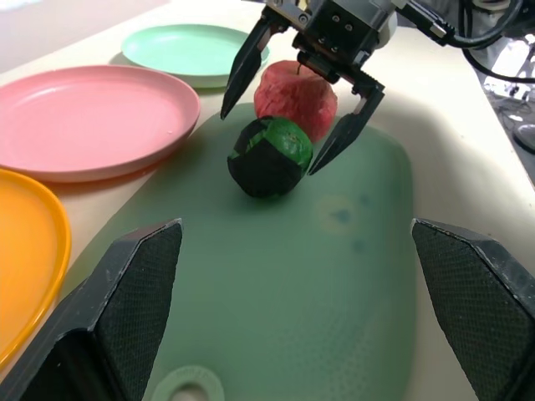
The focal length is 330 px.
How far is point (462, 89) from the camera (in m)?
0.477
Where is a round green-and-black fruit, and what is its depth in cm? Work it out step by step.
Position in the image: (270, 159)
Edge pixels: (240, 186), (298, 128)
Apparent span = √((298 − 240)² + (186 − 128)²) = 82 px
Real span ≈ 5.9 cm
Depth = focal length × real span ÷ apparent span = 330 × 5.9 ÷ 82 = 23.7 cm
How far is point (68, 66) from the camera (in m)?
0.414
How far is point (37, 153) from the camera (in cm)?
27.0
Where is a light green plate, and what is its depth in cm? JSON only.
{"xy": [197, 53], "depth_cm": 47.0}
